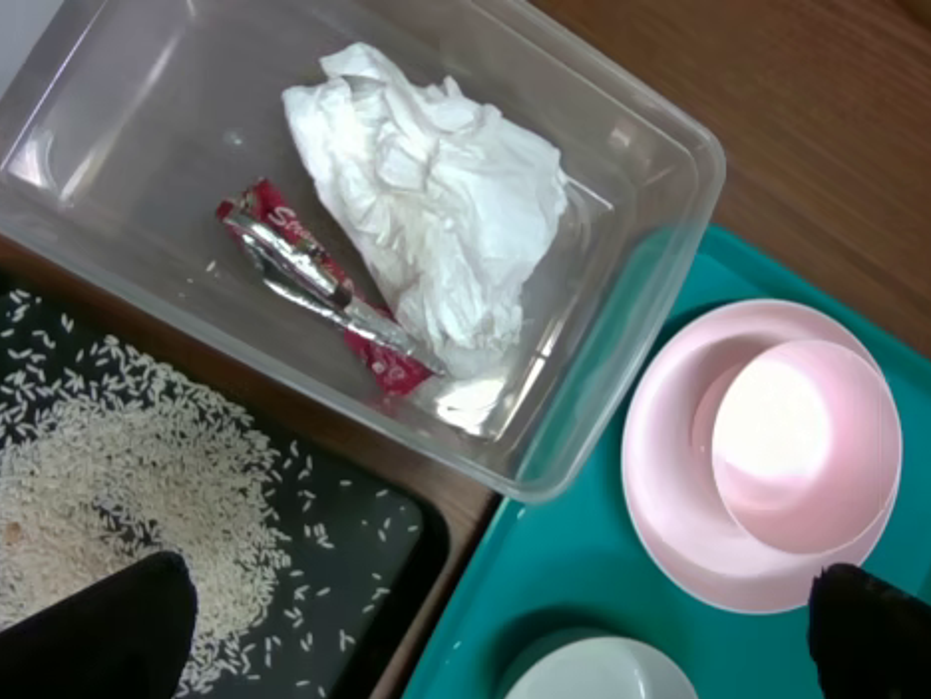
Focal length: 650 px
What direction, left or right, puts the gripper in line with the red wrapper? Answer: Left.
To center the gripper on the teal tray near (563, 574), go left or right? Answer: Right.
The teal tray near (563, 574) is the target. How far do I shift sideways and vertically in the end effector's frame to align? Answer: 3.4 cm right, 20.6 cm down.
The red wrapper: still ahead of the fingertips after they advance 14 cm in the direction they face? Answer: Yes.
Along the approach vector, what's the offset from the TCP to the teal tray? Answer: 21.3 cm.
